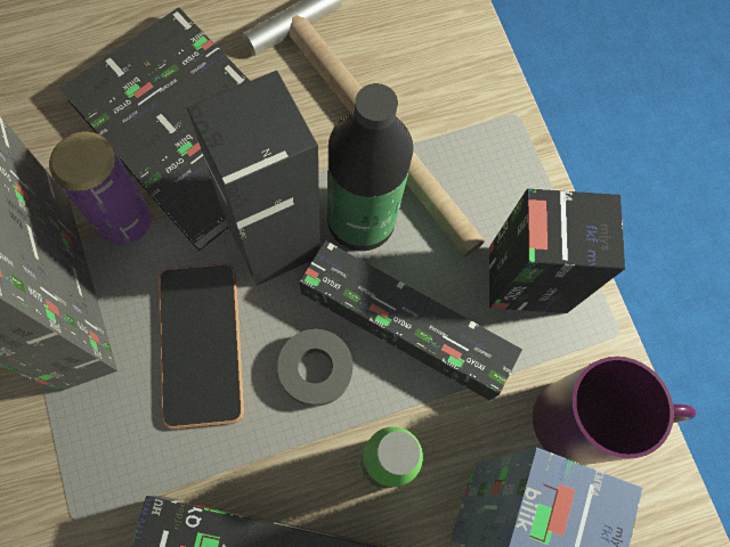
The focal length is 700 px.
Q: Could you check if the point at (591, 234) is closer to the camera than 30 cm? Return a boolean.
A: False
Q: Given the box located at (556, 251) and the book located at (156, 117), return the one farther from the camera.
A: The book
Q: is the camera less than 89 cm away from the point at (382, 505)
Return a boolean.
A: True
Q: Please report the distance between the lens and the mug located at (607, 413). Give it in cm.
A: Approx. 65 cm
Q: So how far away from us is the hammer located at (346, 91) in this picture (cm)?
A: Approx. 72 cm
